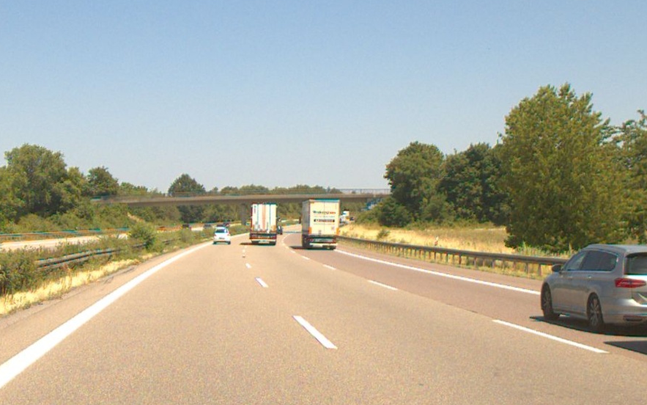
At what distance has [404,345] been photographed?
16.8 metres

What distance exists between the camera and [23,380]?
12.0 meters

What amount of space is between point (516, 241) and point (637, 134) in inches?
376

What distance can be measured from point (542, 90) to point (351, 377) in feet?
162

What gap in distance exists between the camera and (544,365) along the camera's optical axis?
572 inches

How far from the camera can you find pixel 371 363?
46.7 ft

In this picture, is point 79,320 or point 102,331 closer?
point 102,331

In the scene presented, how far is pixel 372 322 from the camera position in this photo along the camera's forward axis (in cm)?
2080

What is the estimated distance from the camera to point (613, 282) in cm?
1980

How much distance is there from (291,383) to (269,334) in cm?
593

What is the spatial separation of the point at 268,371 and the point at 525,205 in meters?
49.8

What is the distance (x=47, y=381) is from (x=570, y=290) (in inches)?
495

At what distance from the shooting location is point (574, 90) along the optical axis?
62347 mm

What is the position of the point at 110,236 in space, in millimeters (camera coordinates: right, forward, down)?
(-10345, 56898, 1595)

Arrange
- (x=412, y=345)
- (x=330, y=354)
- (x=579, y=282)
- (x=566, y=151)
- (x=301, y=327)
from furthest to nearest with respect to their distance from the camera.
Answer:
(x=566, y=151), (x=579, y=282), (x=301, y=327), (x=412, y=345), (x=330, y=354)

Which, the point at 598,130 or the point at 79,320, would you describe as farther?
the point at 598,130

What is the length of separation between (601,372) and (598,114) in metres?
48.3

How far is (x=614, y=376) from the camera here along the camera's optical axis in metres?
13.6

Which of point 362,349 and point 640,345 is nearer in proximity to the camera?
point 362,349

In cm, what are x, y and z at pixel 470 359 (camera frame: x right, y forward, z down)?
(184, 1503, 188)

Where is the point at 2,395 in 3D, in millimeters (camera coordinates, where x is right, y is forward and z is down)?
(-3015, 10896, 1732)

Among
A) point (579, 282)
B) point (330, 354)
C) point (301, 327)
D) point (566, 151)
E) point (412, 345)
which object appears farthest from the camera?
point (566, 151)

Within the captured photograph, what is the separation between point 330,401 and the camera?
10.9m
